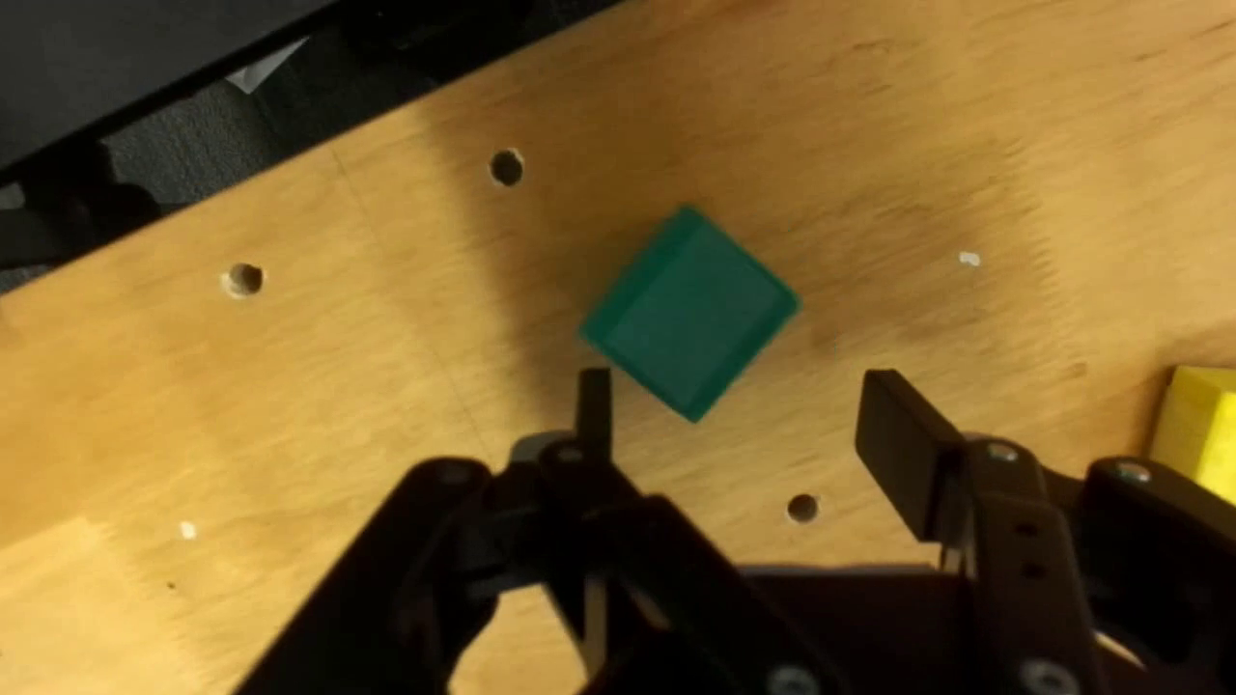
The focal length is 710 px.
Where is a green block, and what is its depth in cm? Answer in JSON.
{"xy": [694, 314], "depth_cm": 17.9}
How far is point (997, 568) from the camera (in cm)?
8.7
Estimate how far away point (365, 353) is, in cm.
20.6
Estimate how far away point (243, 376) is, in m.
0.208
